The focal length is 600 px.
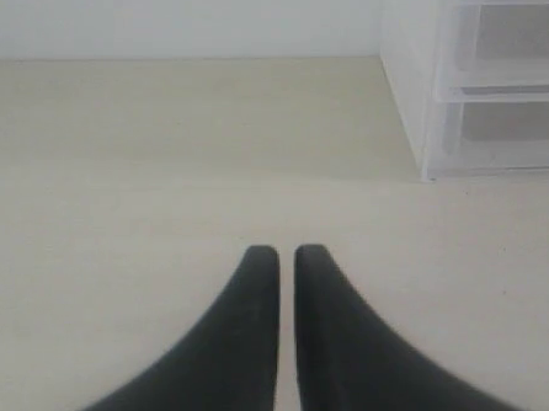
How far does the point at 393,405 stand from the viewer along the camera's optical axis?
6.4 cm

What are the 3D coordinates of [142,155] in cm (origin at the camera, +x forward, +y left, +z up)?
(51.8, 11.3, 4.3)

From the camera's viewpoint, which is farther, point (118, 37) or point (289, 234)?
point (118, 37)

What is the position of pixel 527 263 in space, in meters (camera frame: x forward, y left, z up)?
(0.398, -0.164, -0.038)

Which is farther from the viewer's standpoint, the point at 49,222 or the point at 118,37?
the point at 118,37

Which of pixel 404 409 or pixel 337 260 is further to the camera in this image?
pixel 337 260

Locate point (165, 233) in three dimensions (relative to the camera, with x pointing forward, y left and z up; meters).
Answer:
(0.433, 0.077, -0.019)

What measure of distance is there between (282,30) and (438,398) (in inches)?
24.67

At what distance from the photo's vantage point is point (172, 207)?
0.46 metres

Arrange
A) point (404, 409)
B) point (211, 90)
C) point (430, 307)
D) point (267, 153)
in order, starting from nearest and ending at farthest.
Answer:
point (404, 409) < point (430, 307) < point (267, 153) < point (211, 90)

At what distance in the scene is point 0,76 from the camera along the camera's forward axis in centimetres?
65.3

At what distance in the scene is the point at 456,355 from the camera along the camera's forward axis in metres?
0.34

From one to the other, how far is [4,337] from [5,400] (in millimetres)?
45

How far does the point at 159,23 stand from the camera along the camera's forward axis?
0.65 meters

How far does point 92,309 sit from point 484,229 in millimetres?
265

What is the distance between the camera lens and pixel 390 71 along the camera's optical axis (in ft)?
1.94

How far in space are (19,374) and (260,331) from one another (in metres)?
0.30

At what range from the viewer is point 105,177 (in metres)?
0.49

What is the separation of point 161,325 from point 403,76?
0.30 metres

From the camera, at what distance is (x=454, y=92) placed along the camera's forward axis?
43.2cm

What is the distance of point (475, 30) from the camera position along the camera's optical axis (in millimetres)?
406

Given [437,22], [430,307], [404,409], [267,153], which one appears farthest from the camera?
[267,153]
